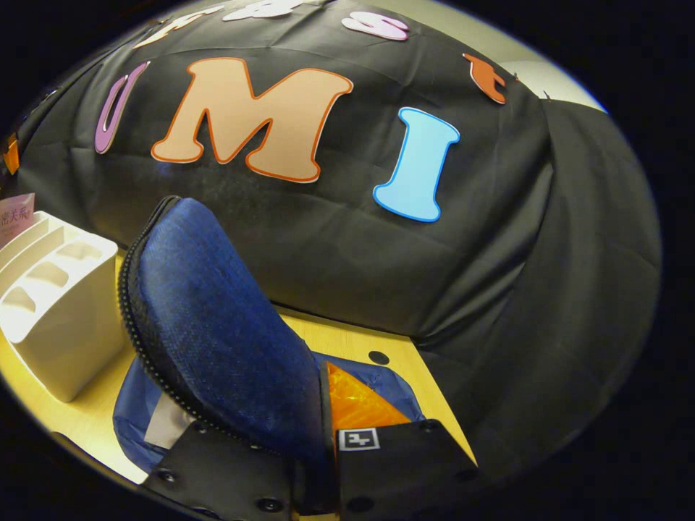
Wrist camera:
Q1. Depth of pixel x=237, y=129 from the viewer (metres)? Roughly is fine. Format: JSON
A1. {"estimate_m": 0.35}

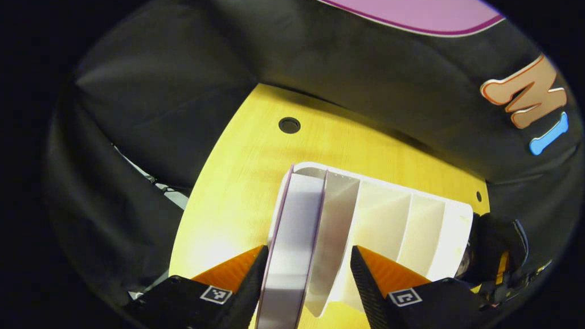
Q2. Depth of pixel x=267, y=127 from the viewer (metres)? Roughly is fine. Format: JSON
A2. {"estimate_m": 0.42}

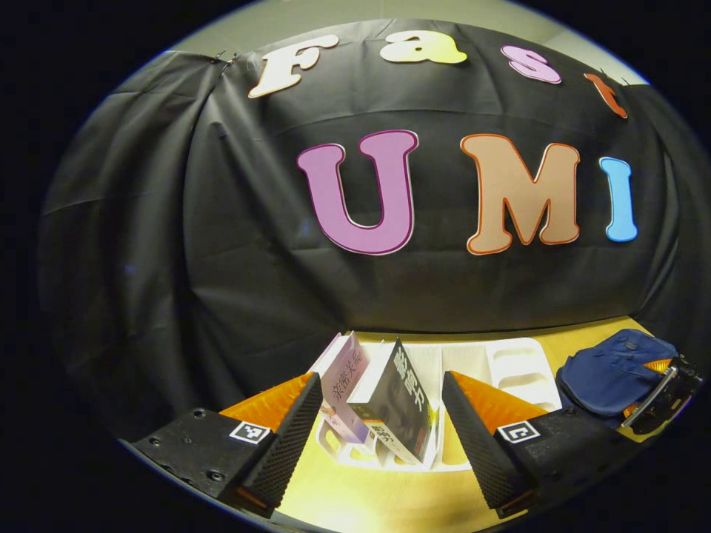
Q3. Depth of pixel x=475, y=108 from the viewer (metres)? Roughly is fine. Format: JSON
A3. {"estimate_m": 0.34}

